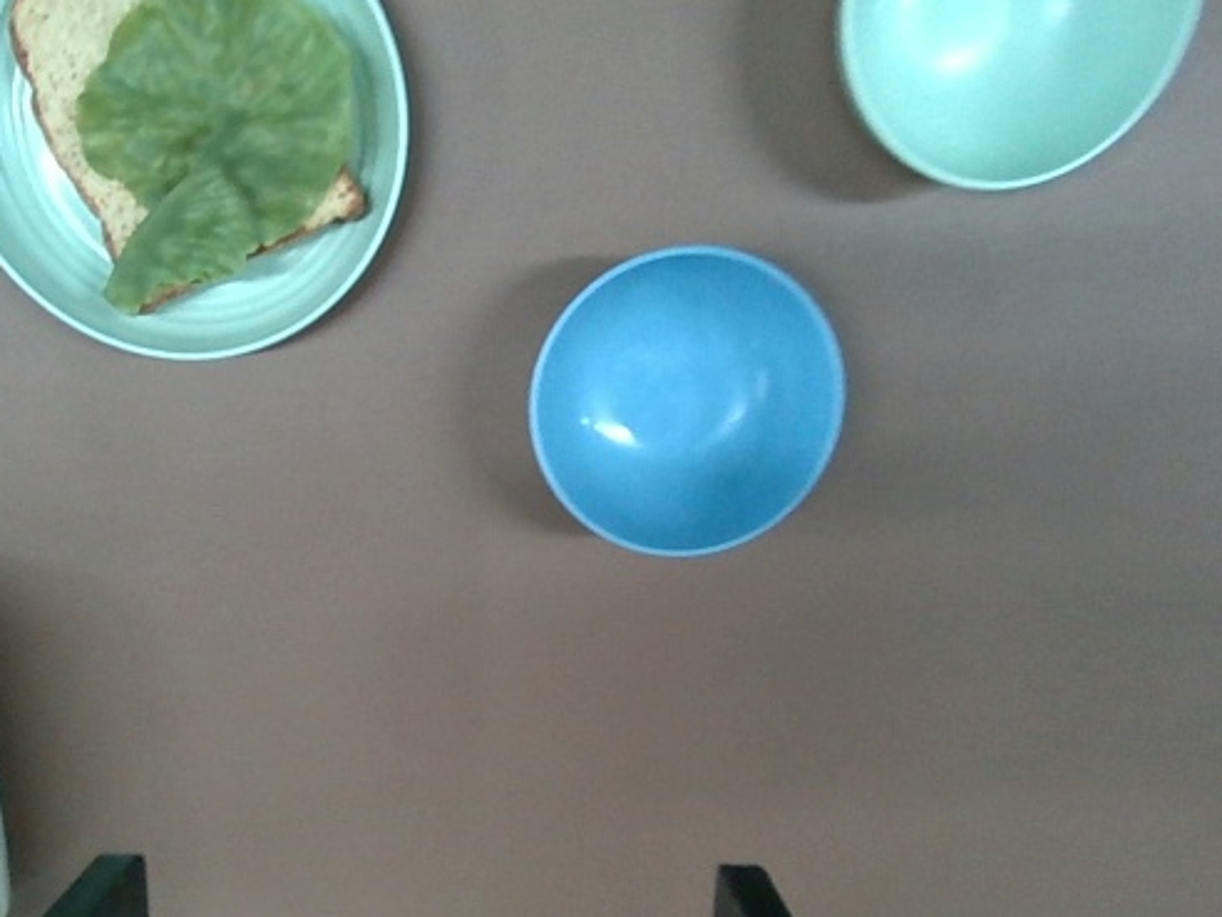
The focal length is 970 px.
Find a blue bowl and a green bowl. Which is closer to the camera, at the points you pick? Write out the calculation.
Blue bowl: at (686, 398), depth ~ 46.0 cm
Green bowl: at (999, 63), depth ~ 41.0 cm
Depths: 41.0 < 46.0
Closer to the camera: green bowl
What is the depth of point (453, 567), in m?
0.497
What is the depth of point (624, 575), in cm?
49.9
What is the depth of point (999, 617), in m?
0.508
